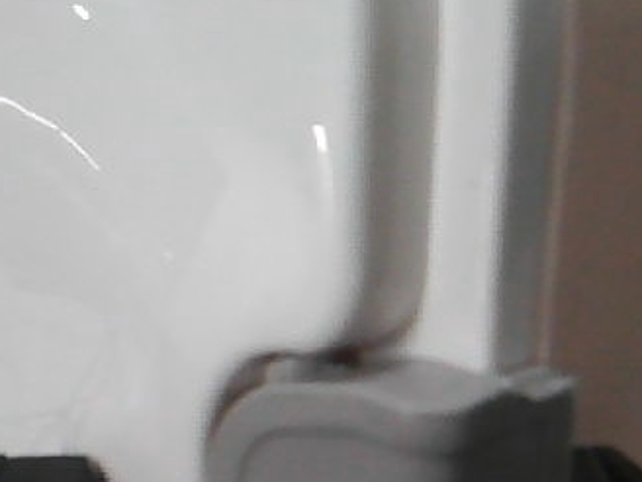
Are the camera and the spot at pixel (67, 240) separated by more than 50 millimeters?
Yes.
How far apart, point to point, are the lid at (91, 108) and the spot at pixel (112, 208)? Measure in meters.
0.010
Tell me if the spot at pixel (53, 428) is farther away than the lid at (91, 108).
Yes.
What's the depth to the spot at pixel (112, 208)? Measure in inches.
3.9
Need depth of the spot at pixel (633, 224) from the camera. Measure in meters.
0.091
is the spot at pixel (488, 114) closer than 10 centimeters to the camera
Yes.
